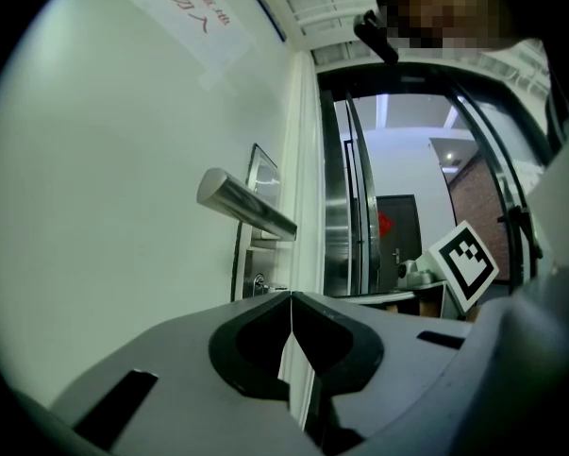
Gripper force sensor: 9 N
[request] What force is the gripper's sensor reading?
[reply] The gripper force sensor reads 9 N.
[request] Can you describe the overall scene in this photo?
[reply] A gripper with black jaws is close to a pale door that has a metal handle. To the right, a dark-framed opening shows another area with a dark door and a brick wall. A tilted panel with a square printed pattern is also visible on the right.
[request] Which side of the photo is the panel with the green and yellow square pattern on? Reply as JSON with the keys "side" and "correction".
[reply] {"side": "right", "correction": "The square pattern is black and white, not green and yellow."}
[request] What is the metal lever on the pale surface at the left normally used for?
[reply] It is normally gripped and turned to open or close the door.
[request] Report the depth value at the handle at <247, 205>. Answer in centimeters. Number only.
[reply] 9
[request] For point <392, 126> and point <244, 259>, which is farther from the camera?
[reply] point <392, 126>
